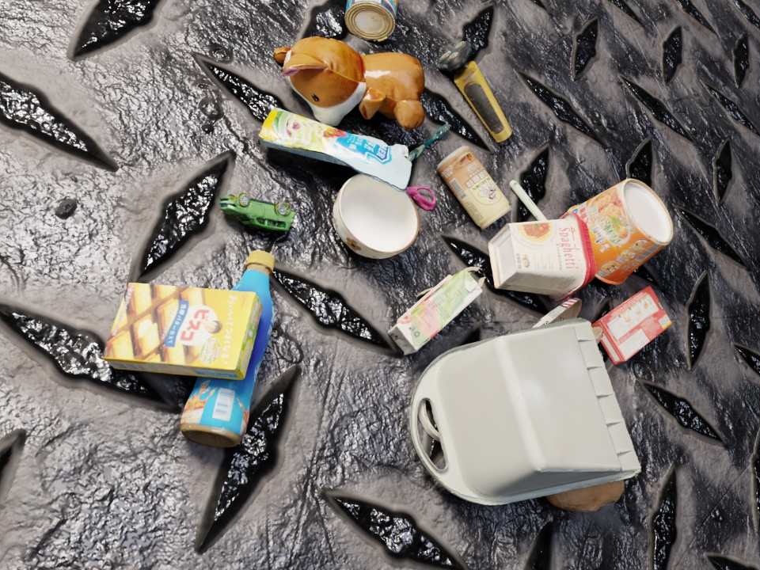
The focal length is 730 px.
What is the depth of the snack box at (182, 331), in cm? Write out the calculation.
Endpoints: (113, 324), (255, 337)
Real span ≈ 14.6 cm
Span in pixels = √((255 - 113)² + (337 - 324)²) = 143 px
Depth = focal length · real span / span in pixels = 730 · 14.6 / 143 = 74.5 cm
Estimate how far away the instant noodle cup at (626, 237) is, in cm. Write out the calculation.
Endpoints: (591, 248), (667, 209)
Real span ≈ 13.6 cm
Span in pixels = √((667 - 591)² + (248 - 209)²) = 85 px
Depth = focal length · real span / span in pixels = 730 · 13.6 / 85 = 116.8 cm
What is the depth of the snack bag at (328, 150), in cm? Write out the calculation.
Endpoints: (262, 123), (410, 171)
Real span ≈ 19.9 cm
Span in pixels = √((410 - 262)² + (171 - 123)²) = 156 px
Depth = focal length · real span / span in pixels = 730 · 19.9 / 156 = 93.1 cm
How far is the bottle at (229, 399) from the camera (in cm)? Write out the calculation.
Endpoints: (257, 249), (208, 445)
Real span ≈ 21.9 cm
Span in pixels = √((257 - 208)² + (445 - 249)²) = 202 px
Depth = focal length · real span / span in pixels = 730 · 21.9 / 202 = 79.1 cm
